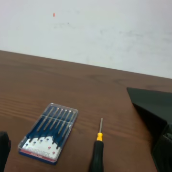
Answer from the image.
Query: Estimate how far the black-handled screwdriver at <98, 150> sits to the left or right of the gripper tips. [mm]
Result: 22 right
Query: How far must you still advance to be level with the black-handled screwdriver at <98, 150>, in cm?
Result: 12.4
